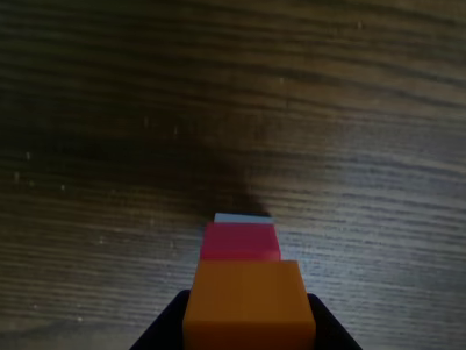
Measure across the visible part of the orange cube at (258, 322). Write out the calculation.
Actual size ≈ 2.6 cm
Edge pixels: (184, 322), (314, 322)
Size in pixels = 314 - 184 = 130 px
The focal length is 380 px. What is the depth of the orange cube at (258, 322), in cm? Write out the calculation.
Distance from the camera = focal length × actual size / size in pixels = 380 × 2.6 / 130 = 7.6 cm
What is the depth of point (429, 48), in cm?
15.8
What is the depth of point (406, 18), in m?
0.155
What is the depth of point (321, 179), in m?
0.168
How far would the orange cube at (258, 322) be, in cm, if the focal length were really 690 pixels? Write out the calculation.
Distance from the camera = focal length × actual size / size in pixels = 690 × 2.6 / 130 = 13.8 cm
